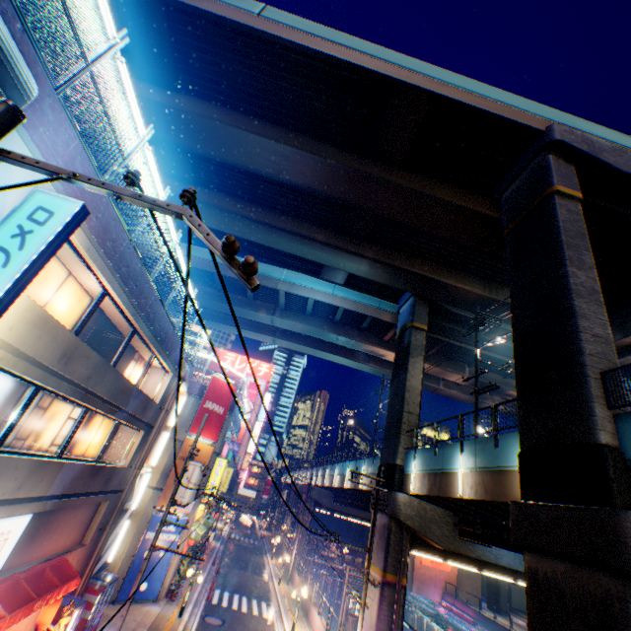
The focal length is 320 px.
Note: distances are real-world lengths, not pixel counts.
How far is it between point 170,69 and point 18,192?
16554mm

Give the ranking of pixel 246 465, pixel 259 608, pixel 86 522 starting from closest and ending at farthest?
pixel 86 522
pixel 259 608
pixel 246 465

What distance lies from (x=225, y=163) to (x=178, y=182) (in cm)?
615

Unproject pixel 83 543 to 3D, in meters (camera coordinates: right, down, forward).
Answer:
(-9.53, 9.37, 12.95)

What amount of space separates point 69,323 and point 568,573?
51.2ft

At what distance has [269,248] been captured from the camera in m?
29.3

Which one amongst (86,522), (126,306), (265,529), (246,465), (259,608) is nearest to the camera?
(126,306)

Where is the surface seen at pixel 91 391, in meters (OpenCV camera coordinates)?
(-7.00, 2.39, 9.85)

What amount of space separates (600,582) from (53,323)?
14493mm

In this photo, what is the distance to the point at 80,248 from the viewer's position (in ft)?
25.3

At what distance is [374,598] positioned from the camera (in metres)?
18.0

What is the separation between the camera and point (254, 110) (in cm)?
1841

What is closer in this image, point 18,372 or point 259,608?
point 18,372

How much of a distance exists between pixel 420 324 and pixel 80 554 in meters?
24.3

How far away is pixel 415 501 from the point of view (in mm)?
19484

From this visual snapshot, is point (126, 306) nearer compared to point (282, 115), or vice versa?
point (126, 306)

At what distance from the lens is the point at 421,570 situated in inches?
1766

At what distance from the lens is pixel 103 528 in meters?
14.1

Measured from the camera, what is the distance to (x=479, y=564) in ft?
65.2

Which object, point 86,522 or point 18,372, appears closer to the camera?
point 18,372

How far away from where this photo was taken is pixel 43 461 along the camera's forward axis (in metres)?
8.67

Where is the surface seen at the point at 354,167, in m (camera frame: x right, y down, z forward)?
(2.27, -8.66, 18.42)

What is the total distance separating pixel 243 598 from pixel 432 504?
1691cm
